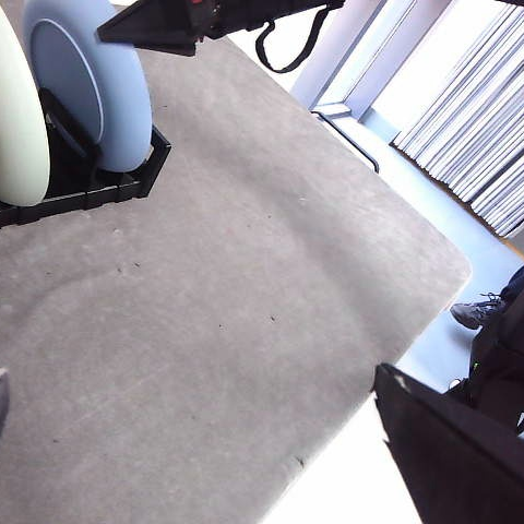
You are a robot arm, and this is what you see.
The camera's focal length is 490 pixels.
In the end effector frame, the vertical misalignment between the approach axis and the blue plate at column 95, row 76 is 71 mm up.
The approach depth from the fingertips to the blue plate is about 357 mm.
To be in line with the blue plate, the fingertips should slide 86 mm left.
